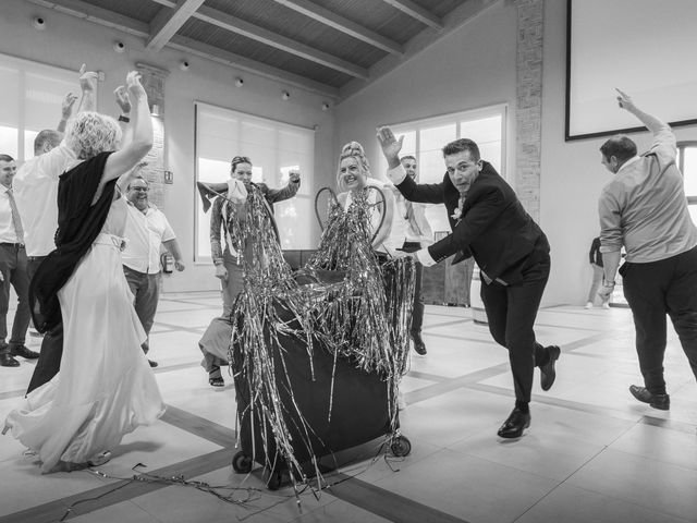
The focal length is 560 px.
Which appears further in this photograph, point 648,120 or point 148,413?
point 648,120

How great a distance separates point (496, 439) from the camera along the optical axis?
8.13ft

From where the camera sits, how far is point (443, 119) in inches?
459

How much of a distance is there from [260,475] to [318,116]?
493 inches

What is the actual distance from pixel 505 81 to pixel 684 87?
3.11 metres

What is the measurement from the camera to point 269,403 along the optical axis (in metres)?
1.87

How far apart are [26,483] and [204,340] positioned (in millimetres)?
1334

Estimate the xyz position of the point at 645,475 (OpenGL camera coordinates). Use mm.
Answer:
(1100, -794, -2059)

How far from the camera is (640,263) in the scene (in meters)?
2.82

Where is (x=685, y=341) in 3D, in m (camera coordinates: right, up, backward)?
(1.67, -0.40, -2.75)

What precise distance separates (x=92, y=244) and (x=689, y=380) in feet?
12.3

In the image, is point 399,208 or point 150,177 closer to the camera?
point 399,208

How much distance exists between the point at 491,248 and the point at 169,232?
2.76 meters

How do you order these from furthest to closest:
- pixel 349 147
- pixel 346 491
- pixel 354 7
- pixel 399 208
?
pixel 354 7 > pixel 399 208 > pixel 349 147 > pixel 346 491

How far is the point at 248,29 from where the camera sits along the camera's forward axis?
10633 mm

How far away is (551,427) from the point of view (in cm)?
267

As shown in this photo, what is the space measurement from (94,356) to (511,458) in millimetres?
1685

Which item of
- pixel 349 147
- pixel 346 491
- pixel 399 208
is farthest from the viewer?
pixel 399 208

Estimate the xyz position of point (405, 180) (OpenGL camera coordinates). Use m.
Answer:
(0.28, 0.40, -2.73)

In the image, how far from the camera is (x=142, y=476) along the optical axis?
2.03m

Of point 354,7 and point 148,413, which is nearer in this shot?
point 148,413

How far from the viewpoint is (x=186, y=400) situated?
315 centimetres

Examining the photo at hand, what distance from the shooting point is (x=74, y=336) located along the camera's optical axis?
2.10 meters
